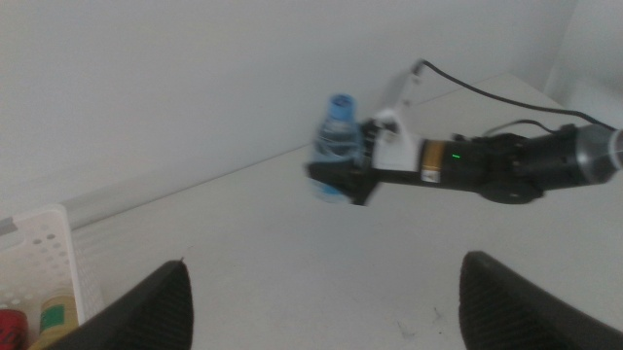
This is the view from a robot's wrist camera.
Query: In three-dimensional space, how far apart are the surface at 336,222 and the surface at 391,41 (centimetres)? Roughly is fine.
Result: Approximately 31 centimetres.
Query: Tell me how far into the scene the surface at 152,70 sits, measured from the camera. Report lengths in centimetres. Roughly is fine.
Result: Approximately 56 centimetres.
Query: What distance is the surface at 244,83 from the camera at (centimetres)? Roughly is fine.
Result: Approximately 64 centimetres.
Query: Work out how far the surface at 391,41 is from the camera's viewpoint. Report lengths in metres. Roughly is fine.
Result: Approximately 0.72 metres.
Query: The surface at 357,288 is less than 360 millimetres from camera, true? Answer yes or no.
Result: No.
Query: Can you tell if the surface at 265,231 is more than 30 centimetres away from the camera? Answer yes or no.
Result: Yes.
